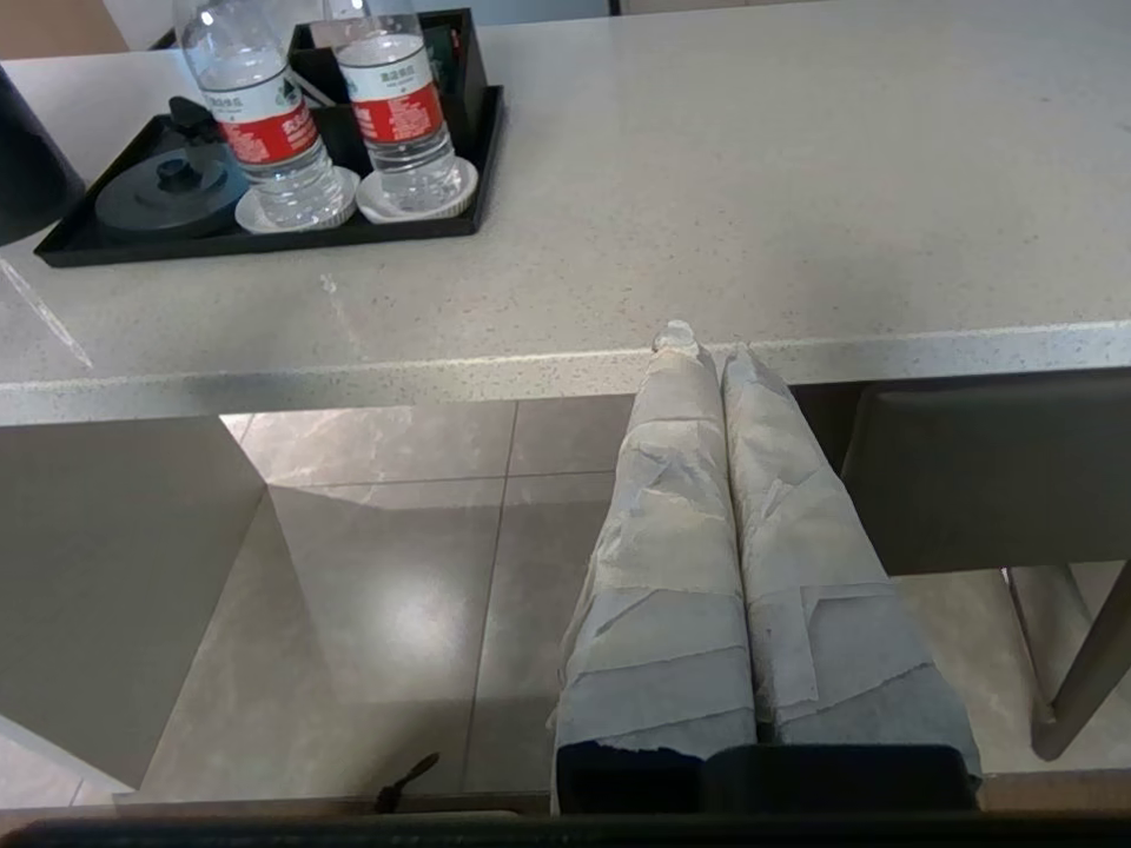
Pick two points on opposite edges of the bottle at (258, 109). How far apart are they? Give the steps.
Real size ≈ 6.0 cm
Endpoints: (220, 124), (300, 94)
Size in the image = √((300 - 220)² + (124 - 94)²) = 85 px
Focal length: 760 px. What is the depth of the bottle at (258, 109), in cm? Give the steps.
Distance = focal length × real size / size in the image = 760 × 6.0 / 85 = 53.6 cm
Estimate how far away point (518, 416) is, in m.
1.572
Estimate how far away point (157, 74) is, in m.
0.826
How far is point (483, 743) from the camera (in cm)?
113.9
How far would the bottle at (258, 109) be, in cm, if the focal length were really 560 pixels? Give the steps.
Distance = focal length × real size / size in the image = 560 × 6.0 / 85 = 39.5 cm
